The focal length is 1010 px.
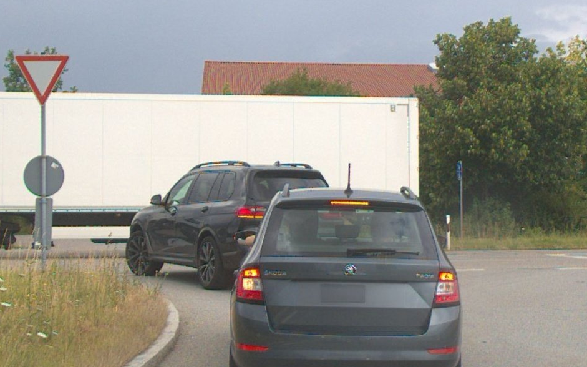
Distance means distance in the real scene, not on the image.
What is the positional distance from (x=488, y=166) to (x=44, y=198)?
18.4 m

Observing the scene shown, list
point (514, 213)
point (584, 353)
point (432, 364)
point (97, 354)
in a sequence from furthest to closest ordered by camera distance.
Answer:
1. point (514, 213)
2. point (584, 353)
3. point (97, 354)
4. point (432, 364)

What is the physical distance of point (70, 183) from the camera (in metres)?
25.7

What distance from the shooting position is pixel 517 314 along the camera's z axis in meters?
12.0

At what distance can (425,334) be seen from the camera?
6.45 m

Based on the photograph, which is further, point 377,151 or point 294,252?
point 377,151

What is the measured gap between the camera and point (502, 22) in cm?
3998

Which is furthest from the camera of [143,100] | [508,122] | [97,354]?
[508,122]

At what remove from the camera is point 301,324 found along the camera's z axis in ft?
21.2

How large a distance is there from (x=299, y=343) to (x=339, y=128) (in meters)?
20.0

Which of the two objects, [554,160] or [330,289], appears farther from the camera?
[554,160]

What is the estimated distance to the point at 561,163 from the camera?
3941 centimetres

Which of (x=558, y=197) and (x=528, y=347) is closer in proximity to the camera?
(x=528, y=347)

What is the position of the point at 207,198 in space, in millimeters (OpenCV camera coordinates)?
(-548, 93, 6518)

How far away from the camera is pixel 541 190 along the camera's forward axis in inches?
1563

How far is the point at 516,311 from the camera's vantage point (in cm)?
1221

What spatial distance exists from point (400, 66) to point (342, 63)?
4.00 metres

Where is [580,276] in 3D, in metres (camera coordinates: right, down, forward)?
(4.83, 1.50, 16.69)

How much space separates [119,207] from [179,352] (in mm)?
16959

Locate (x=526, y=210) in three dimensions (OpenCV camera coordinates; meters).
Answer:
(9.87, 1.09, 42.00)

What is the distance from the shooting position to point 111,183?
1015 inches

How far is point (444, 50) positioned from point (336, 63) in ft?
92.7

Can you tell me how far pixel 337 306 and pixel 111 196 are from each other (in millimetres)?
19922
